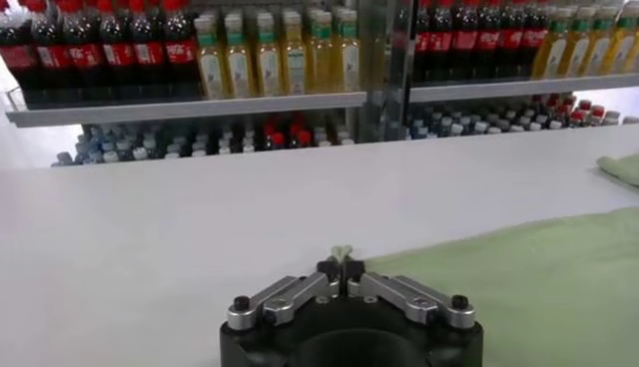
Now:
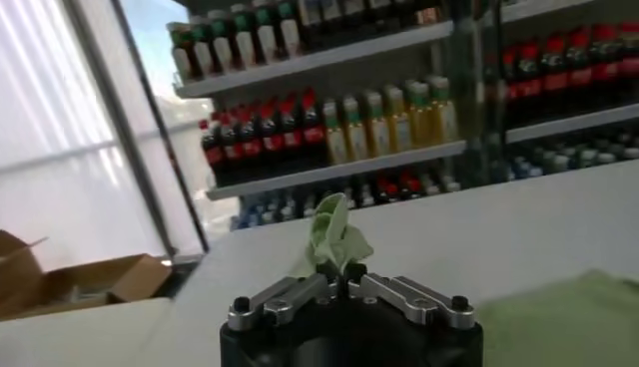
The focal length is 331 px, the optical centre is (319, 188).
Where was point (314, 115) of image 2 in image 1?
[181, 26]
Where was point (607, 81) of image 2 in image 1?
[510, 50]
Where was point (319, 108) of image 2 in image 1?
[189, 17]
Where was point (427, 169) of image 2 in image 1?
[323, 122]
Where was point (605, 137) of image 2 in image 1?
[496, 111]
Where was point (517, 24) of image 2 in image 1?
out of view
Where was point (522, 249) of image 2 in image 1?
[413, 251]
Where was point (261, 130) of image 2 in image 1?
[99, 33]
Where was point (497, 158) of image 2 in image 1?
[397, 117]
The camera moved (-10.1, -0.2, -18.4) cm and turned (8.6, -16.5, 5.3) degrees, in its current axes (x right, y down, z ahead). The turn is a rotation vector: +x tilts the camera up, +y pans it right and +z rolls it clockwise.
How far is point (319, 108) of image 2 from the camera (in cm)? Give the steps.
Match in image 1: (189, 17)
Lens distortion: small
With the camera's turn undone = (189, 17) rotated by (-8.6, 16.5, -5.3) degrees = (284, 92)
Shift in x = 284 - 319 = -35 px
Pixels from centre = 284 - 319 = -35 px
Depth = (focal length * move right - pixels from centre * move ahead) / shift = (331 * (-10.1) - (-35) * (-18.4)) / (-35) = (-3343.1 - 644) / (-35) = -3987.1 / (-35) = 113.9 cm
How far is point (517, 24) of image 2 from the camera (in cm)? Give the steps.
Match in image 1: out of view, so can't triangulate
Estimated depth ~ 123.3 cm
